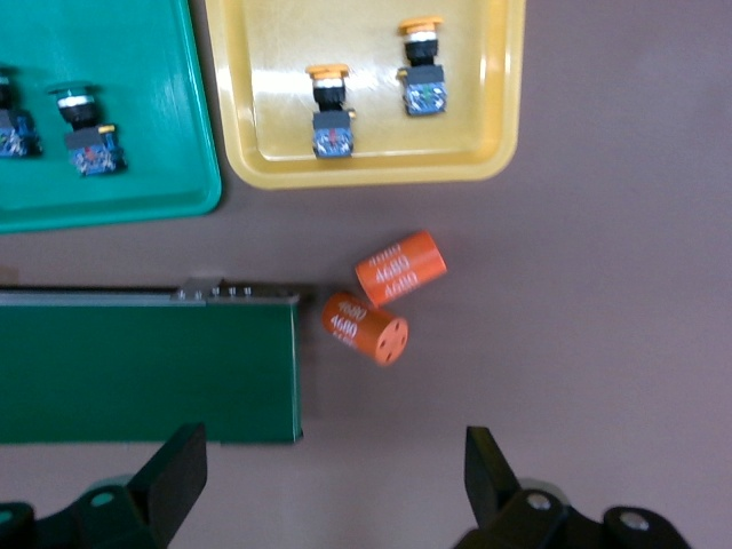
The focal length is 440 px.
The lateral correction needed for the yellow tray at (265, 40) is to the left.
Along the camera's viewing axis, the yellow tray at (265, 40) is 395 millimetres out.
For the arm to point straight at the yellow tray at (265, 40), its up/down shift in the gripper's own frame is 243 millimetres up.
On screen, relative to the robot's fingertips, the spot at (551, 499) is lower.
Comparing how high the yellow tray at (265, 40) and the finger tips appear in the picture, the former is higher.
